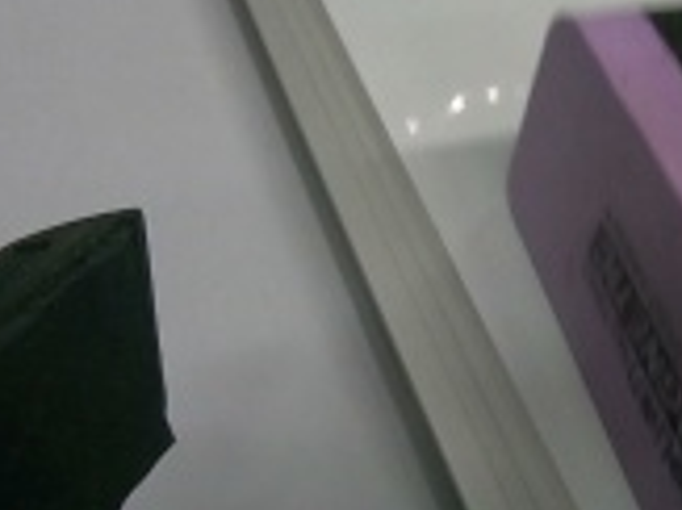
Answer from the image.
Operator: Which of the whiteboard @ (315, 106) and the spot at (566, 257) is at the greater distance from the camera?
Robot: The whiteboard @ (315, 106)
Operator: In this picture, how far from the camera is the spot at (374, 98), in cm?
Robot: 20.0cm
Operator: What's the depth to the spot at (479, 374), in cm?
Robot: 15.7cm
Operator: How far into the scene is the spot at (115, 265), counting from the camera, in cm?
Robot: 8.6cm
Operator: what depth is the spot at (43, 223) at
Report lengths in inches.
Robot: 7.2in
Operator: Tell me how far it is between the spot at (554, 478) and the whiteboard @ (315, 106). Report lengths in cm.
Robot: 9.3cm
